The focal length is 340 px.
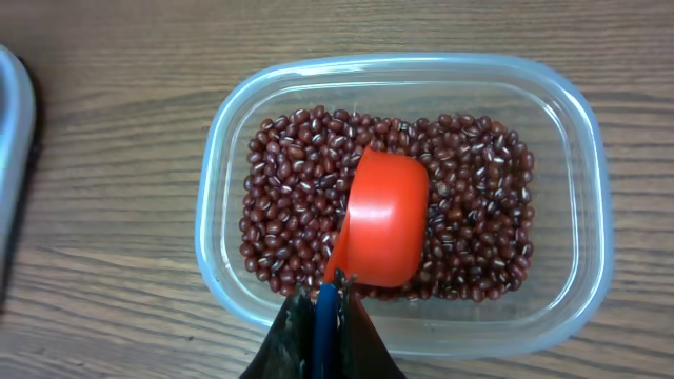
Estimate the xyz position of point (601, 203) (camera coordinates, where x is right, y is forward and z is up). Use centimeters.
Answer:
(9.5, 12.0, -0.6)

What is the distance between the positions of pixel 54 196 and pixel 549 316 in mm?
311

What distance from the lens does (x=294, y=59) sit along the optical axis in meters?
0.238

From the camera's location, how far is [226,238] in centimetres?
15.1

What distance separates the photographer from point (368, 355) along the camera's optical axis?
0.062 metres

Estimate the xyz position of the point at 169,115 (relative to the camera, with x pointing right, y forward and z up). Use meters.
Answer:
(-0.119, 0.246, 0.052)

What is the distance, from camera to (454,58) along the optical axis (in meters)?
0.138

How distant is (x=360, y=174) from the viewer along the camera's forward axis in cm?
14.4

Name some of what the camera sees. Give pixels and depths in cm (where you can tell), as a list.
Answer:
- orange scoop [384,215]: 13.4 cm
- clear tub [590,211]

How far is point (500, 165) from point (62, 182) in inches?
11.52

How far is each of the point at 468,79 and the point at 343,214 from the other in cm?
7.9

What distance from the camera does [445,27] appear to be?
0.224m

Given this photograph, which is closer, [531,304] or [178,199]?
[531,304]

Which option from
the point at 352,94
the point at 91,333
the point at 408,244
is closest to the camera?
the point at 408,244

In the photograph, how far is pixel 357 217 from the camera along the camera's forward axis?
0.136 meters

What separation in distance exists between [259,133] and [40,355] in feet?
0.711

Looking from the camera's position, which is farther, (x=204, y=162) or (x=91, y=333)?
(x=91, y=333)

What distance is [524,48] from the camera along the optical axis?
0.698 feet
